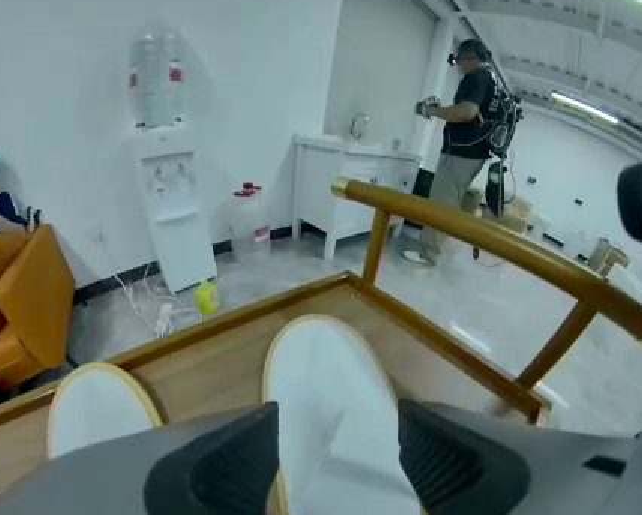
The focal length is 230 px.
Question: Compared with the round wooden handle bar at (x=501, y=249), is the point at (x=273, y=231) closer to the camera? (yes/no)
Answer: No

Question: the depth at the point at (x=396, y=123) (m)?
Answer: 2.19 metres

Question: Tell me the distance from the camera to the point at (x=335, y=203). Report lengths in m.
Answer: 1.43 metres

Question: How far away from the viewer does the point at (x=512, y=298) sit (m)?
Answer: 1.54 metres

Question: Pick the nearer of the point at (x=378, y=159) and the point at (x=191, y=167).
Answer: The point at (x=191, y=167)

Question: So how far away from us is the point at (x=287, y=180) in this picture (m)?
Answer: 1.63 metres

